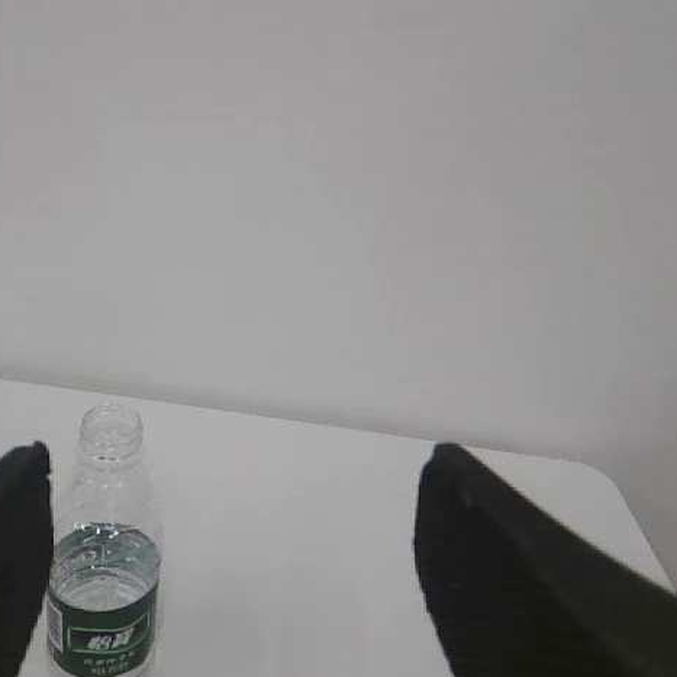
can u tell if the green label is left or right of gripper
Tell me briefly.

I'm going with left.

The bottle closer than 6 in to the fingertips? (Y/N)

N

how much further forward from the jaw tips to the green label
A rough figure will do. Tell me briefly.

The green label: 7 in.

